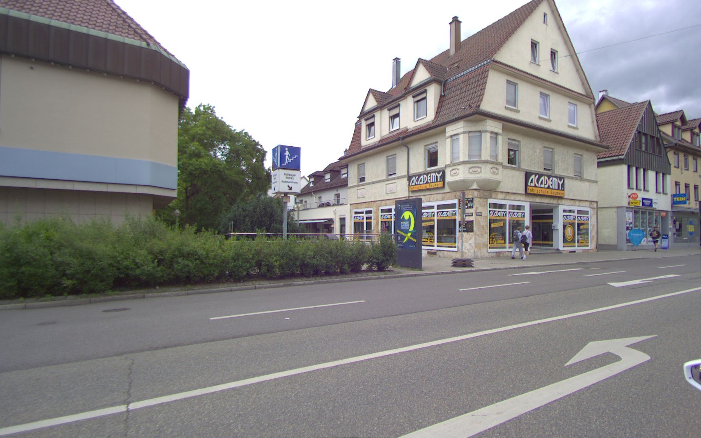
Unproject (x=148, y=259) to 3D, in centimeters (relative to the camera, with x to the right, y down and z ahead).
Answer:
(-494, 88, 868)

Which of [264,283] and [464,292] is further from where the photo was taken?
[264,283]

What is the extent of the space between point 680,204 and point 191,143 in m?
43.2

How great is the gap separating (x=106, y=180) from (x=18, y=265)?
6.51 meters

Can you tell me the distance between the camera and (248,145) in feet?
119

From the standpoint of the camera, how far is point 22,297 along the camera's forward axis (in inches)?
291

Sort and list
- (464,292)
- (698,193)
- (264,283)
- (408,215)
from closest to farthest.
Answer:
(464,292) < (264,283) < (408,215) < (698,193)

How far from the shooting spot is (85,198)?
1350 cm

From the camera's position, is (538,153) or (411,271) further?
(538,153)

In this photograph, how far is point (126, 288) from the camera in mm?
8463

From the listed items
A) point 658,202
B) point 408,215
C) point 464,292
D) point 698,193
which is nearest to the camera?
point 464,292

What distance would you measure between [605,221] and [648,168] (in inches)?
269

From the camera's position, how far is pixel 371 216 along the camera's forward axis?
26.6 metres

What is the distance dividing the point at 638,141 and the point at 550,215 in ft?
45.5

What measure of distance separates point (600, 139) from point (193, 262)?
107ft

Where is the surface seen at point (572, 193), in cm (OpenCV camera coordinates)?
(1442, -180, 2367)

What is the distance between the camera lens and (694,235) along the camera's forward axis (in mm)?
37520

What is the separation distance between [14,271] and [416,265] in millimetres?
10949

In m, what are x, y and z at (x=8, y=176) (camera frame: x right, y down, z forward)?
(-11.23, -1.43, 11.73)

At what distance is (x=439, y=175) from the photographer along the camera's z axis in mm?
20442

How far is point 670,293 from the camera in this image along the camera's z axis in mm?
8158

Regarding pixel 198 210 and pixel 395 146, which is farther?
pixel 198 210

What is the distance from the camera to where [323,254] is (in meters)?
11.0
